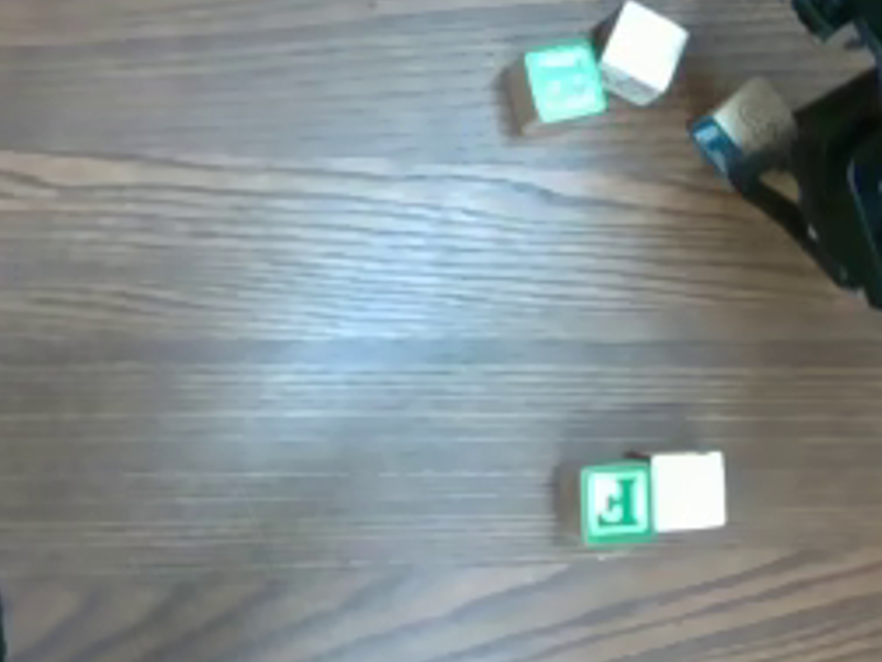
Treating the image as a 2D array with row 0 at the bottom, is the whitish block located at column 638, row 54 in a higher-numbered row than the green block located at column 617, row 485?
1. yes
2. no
1.
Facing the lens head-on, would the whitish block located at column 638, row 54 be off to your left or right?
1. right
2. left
2.
